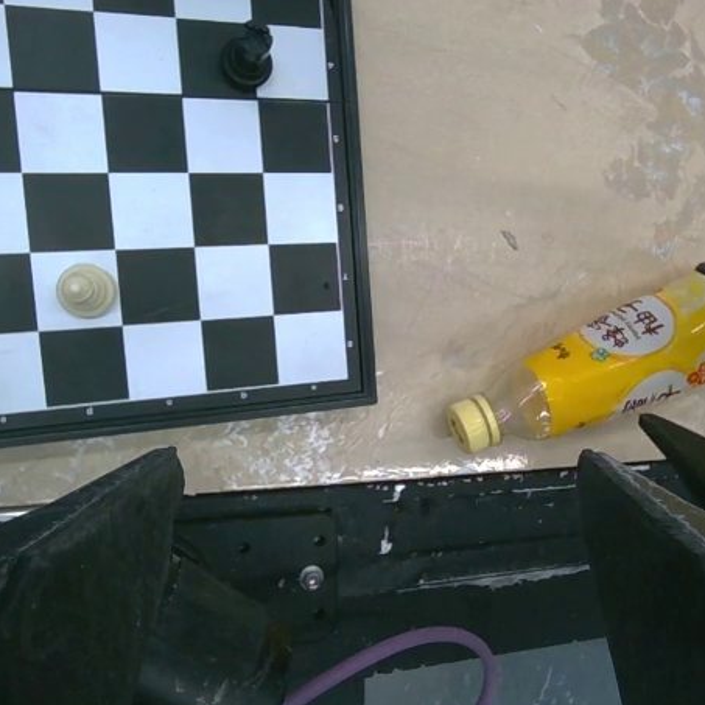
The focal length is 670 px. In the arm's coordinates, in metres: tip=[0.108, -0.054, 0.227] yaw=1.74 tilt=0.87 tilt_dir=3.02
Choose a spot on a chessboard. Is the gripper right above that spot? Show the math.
Chessboard: pixel (3, 129)
Going straight down, the gripper lands at: (264, 391)
Error right in the picture ~ -0.114 m
Error up in the picture ~ 0.116 m
Picture right, in the arm's axes = (cos(yaw), sin(yaw)) = (cos(1.74), sin(1.74)) = (-0.168, 0.986)
Picture up, in the arm's axes = (-sin(yaw), cos(yaw)) = (-0.986, -0.168)
Move = error right * picture right + error up * picture up = -0.114 * (-0.168, 0.986) + 0.116 * (-0.986, -0.168) = (-0.095, -0.132) m
New position = tip + move = (0.108, -0.054) + (-0.095, -0.132) = (0.013, -0.186) m
Distance to move = sqrt((-0.095)**2 + (-0.132)**2) = 0.163 m
Lined up (within 0.02 m)? 0.163 >= 0.02, so no
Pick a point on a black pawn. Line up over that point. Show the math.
Black pawn: pixel (246, 52)
Going straight down, the gripper lands at: (264, 391)
Error right in the picture ~ -0.014 m
Error up in the picture ~ 0.152 m
Picture right, in the arm's axes = (cos(yaw), sin(yaw)) = (cos(1.74), sin(1.74)) = (-0.168, 0.986)
Picture up, in the arm's axes = (-sin(yaw), cos(yaw)) = (-0.986, -0.168)
Move = error right * picture right + error up * picture up = -0.014 * (-0.168, 0.986) + 0.152 * (-0.986, -0.168) = (-0.148, -0.039) m
New position = tip + move = (0.108, -0.054) + (-0.148, -0.039) = (-0.040, -0.093) m
Distance to move = sqrt((-0.148)**2 + (-0.039)**2) = 0.153 m
Lined up to begin with (within 0.02 m)? 0.153 >= 0.02, so no
